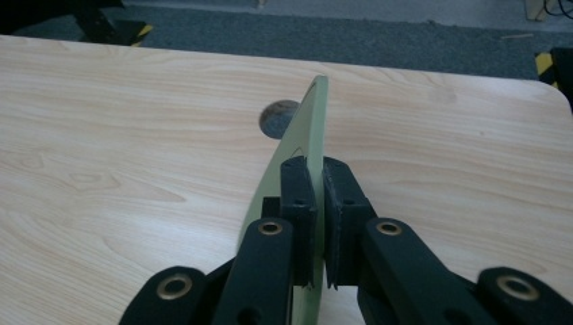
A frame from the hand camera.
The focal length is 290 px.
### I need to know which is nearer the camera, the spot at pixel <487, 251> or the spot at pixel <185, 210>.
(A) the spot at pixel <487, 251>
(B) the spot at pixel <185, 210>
A

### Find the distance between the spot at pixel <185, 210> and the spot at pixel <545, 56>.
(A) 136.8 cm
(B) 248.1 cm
A

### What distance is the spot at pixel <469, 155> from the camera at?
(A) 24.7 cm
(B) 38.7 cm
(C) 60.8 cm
A

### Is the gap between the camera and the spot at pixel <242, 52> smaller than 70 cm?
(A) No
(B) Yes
A

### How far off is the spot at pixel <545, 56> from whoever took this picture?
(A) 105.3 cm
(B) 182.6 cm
A

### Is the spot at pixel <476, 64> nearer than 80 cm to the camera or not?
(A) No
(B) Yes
A

